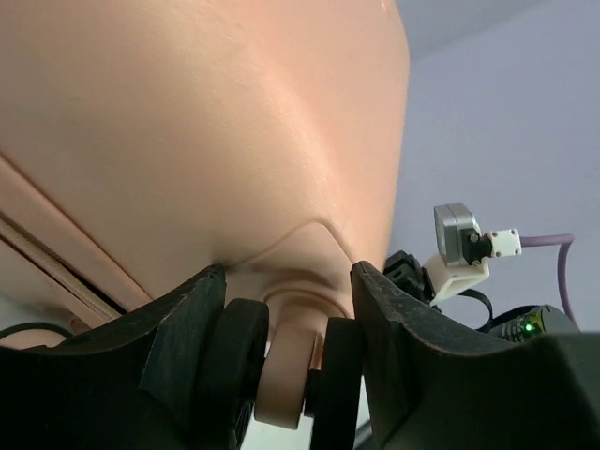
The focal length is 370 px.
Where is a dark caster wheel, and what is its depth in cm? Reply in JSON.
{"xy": [338, 391], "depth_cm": 11.3}
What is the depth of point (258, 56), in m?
0.127
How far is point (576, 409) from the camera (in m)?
0.033
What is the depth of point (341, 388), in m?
0.113
